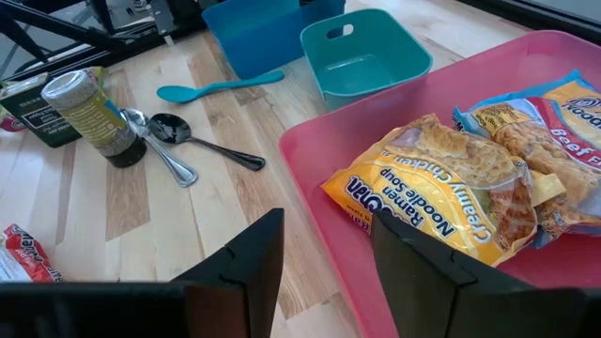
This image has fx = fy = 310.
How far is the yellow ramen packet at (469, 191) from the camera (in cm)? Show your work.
Actual size ≈ 12.5 cm
Edge pixels: (355, 161), (533, 208)
Apparent size = √((533 − 355)² + (208 − 161)²) = 184 px
Depth = focal length × actual size / apparent size = 310 × 12.5 / 184 = 21.1 cm
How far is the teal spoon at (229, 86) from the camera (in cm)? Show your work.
Actual size ≈ 16.9 cm
Edge pixels: (160, 96), (282, 79)
Apparent size = √((282 − 160)² + (96 − 79)²) = 123 px
Depth = focal length × actual size / apparent size = 310 × 16.9 / 123 = 42.6 cm
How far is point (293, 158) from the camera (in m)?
0.252
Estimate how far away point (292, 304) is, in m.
0.222
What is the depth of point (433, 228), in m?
0.190
